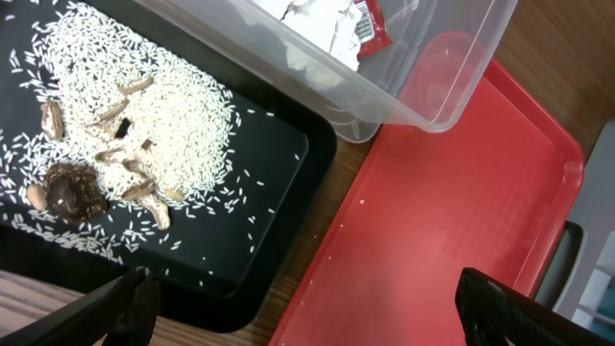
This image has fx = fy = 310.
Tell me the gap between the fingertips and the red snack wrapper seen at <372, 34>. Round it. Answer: Approximately 26 cm.
